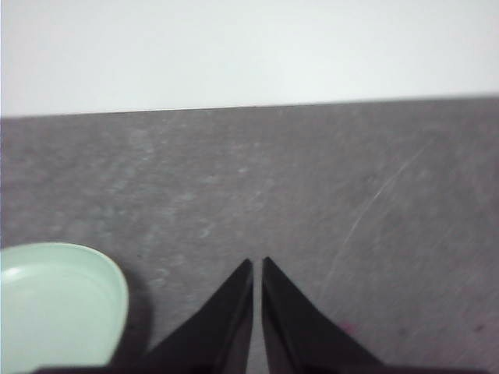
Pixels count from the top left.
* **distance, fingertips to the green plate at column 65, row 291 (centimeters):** 24.3
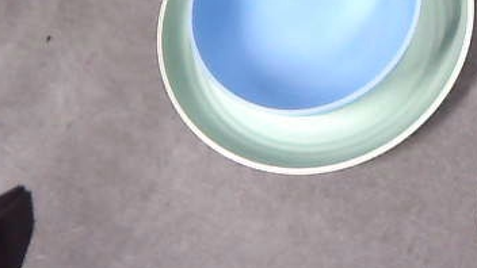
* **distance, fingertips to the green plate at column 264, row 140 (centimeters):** 26.1
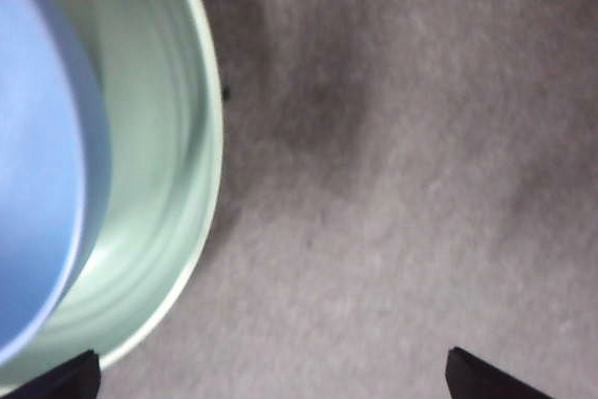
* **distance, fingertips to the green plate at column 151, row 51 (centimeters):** 11.5
